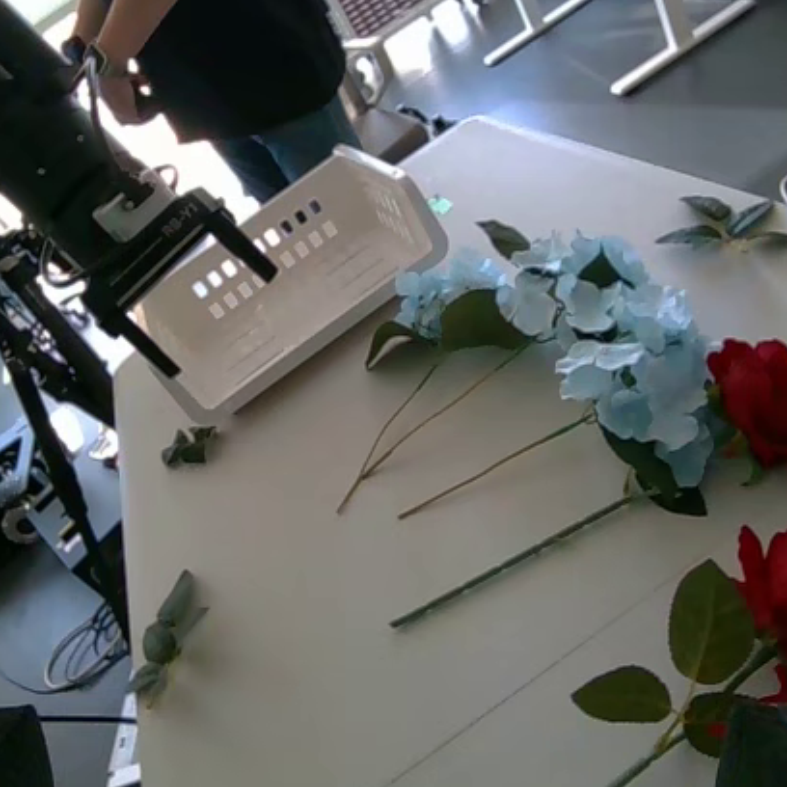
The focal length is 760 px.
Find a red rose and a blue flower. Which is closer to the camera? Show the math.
Red rose: pixel (766, 396), depth ≈ 47.7 cm
Blue flower: pixel (531, 305), depth ≈ 61.6 cm
Compare the depths: 47.7 < 61.6
Answer: red rose
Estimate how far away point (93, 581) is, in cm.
205.6
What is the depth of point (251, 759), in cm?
54.1
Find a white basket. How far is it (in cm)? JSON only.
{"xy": [338, 242], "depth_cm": 109.6}
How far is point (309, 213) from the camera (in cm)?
108.6
